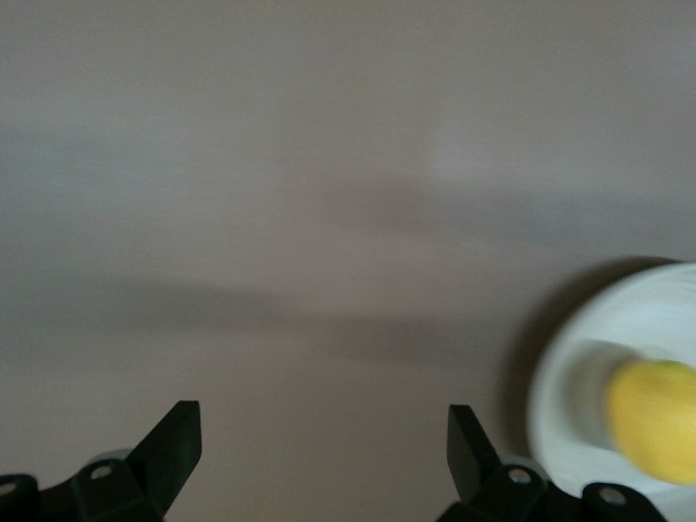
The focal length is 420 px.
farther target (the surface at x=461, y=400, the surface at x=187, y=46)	surface at x=461, y=400
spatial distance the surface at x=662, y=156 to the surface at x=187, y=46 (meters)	0.307
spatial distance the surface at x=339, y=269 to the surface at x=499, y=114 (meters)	0.140
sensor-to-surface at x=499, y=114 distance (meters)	0.263
